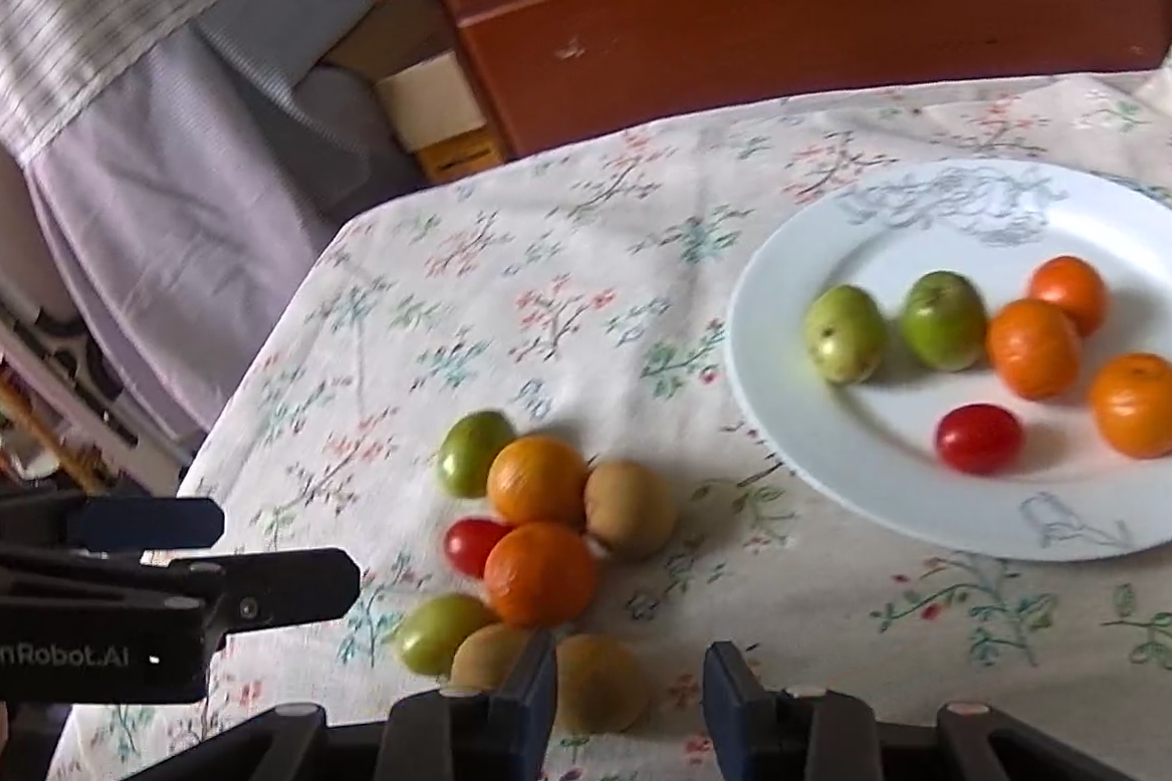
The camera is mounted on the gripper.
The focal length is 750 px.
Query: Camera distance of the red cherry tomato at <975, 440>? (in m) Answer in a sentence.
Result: From the lens, the red cherry tomato at <975, 440> is about 0.195 m away.
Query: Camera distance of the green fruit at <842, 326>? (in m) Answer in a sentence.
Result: From the lens, the green fruit at <842, 326> is about 0.225 m away.
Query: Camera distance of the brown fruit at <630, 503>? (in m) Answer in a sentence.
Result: From the lens, the brown fruit at <630, 503> is about 0.218 m away.
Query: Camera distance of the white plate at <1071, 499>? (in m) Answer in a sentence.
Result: From the lens, the white plate at <1071, 499> is about 0.181 m away.
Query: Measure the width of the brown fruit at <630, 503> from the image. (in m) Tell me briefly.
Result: Edge to edge, the brown fruit at <630, 503> spans 0.027 m.
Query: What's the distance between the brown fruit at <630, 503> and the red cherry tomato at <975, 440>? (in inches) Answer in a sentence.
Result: In the real scene, the brown fruit at <630, 503> and the red cherry tomato at <975, 440> are separated by 4.0 in, point to point.
